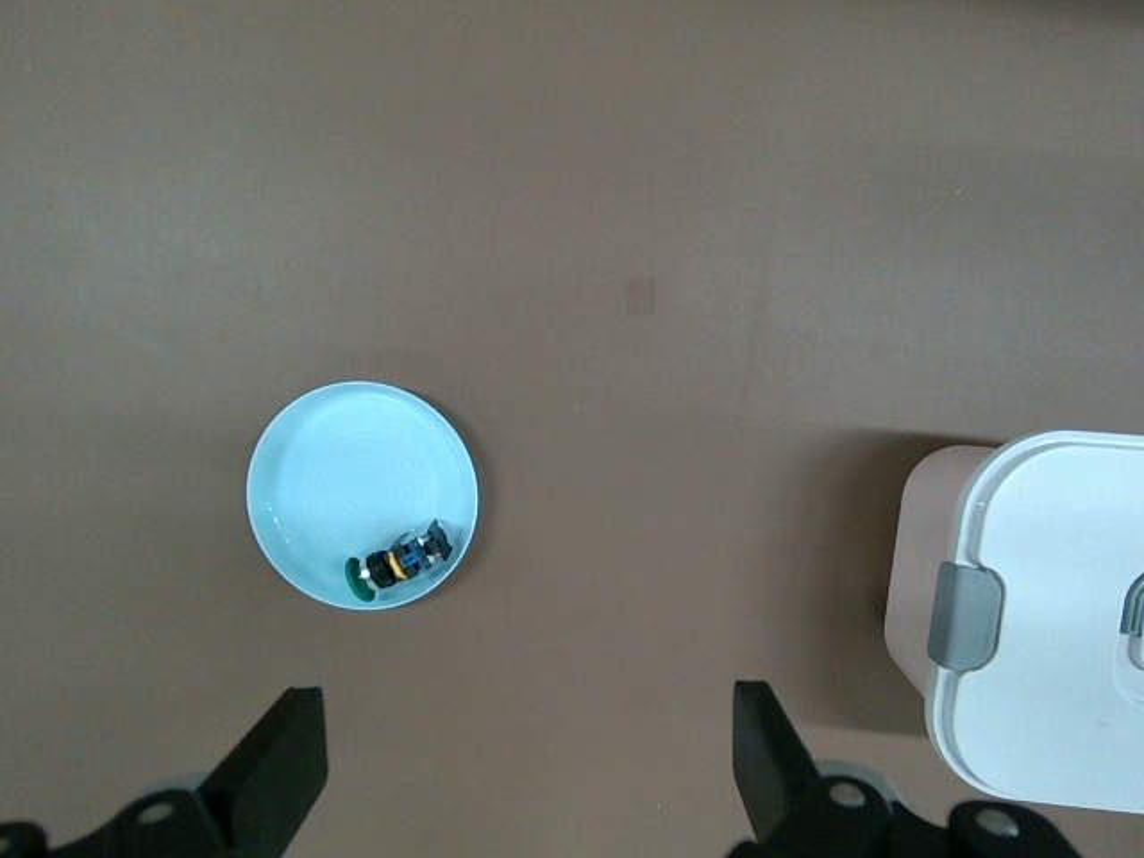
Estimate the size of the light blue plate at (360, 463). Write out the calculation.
Actual size: about 18.6 cm
Edges: (247, 496), (478, 496)
Size in the image = 478 - 247 = 231 px
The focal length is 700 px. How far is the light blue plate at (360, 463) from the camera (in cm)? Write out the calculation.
Depth = focal length * actual size / size in the image = 700 * 18.6 / 231 = 56.4 cm
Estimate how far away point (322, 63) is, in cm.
53.5
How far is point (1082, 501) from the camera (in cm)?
41.2
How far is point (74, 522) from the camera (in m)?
0.572
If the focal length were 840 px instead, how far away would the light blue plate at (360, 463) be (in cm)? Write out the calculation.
Depth = focal length * actual size / size in the image = 840 * 18.6 / 231 = 67.6 cm
